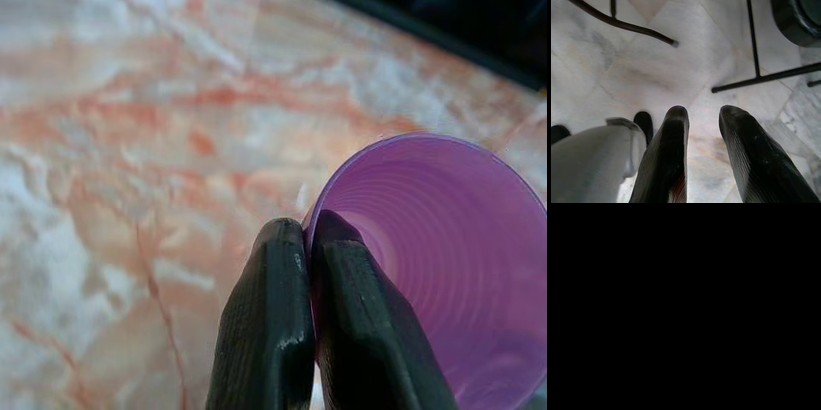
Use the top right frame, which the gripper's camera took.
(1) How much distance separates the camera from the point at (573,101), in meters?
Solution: 0.611
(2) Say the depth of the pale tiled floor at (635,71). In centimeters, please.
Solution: 64.2
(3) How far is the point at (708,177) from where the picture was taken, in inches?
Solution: 25.6
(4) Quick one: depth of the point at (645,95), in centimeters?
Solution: 64.1
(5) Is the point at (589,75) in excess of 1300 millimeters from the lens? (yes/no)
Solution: No.
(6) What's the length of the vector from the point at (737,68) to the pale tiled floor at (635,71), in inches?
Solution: 15.9
